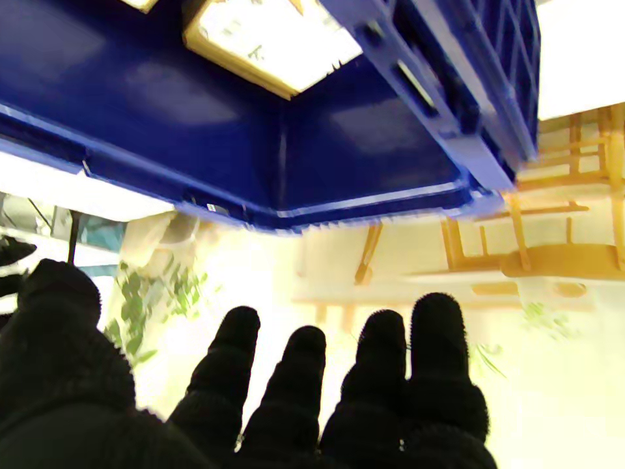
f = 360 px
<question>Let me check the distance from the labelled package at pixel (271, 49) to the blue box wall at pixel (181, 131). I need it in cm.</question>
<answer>About 8.5 cm.</answer>
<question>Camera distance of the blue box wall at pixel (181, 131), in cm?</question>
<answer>About 25.0 cm.</answer>
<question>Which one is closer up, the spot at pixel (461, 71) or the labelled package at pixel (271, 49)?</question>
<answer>The spot at pixel (461, 71).</answer>
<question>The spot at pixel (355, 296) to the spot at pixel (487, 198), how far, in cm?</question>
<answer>About 50.7 cm.</answer>
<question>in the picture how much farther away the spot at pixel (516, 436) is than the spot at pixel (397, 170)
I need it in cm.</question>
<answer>About 24.0 cm.</answer>
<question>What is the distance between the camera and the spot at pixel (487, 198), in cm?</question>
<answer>About 21.8 cm.</answer>
